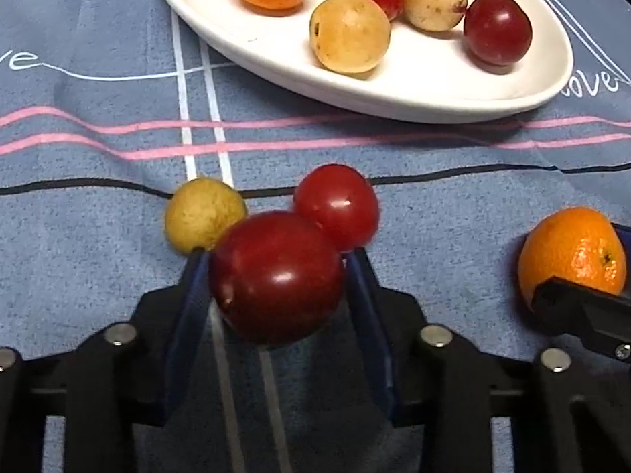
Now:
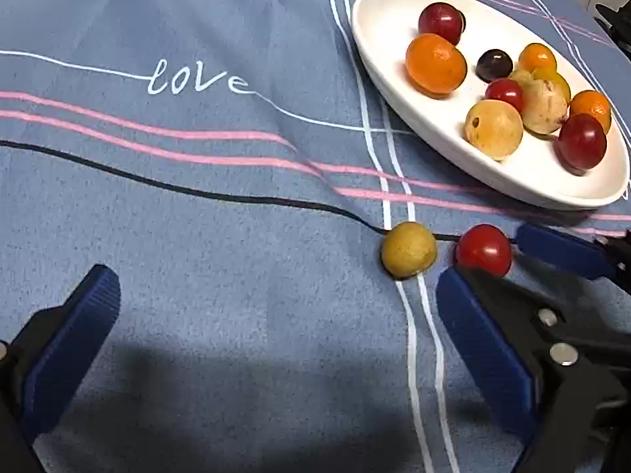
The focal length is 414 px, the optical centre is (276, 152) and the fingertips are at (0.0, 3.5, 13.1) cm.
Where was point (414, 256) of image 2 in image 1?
[193, 224]
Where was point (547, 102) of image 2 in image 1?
out of view
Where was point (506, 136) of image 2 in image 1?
[357, 35]
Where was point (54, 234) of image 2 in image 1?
out of view
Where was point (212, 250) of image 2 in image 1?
out of view
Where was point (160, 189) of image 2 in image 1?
out of view
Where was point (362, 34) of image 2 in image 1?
out of view
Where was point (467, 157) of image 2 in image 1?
[297, 77]
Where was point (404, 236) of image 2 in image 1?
[182, 200]
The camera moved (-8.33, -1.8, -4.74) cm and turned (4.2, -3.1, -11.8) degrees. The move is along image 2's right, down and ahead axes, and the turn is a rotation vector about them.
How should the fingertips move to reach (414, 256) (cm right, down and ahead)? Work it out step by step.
In image 1: (193, 224)
Lens distortion: small
Corrected for the turn = (193, 224) rotated by (-4.2, 3.1, 11.8) degrees = (199, 238)
Shift in x = 199 - 414 = -215 px
Pixels from centre = 199 - 276 = -77 px
Depth = (focal length * move right - pixels from centre * move ahead) / shift = (414 * (-8.33) - (-77) * (-4.74)) / (-215) = (-3448.62 - 364.98) / (-215) = -3813.6 / (-215) = 17.7 cm
Right of the camera ≈ 6.4 cm
Down from the camera ≈ 4.8 cm
From the fingertips = (right, down, depth) - fingertips = (6.4, 4.8, 17.7) - (0.0, 3.5, 13.1) = (6.4, 1.3, 4.6) cm
Between the fingers? no
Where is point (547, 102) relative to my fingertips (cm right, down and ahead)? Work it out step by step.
In image 1: out of view, so can't triangulate
Depth ≈ 24.8 cm
Right of the camera ≈ 19.4 cm
Down from the camera ≈ -3.6 cm
From the fingertips = (right, down, depth) - fingertips = (19.4, -3.6, 24.8) - (0.0, 3.5, 13.1) = (19.4, -7.1, 11.7) cm
Between the fingers? no
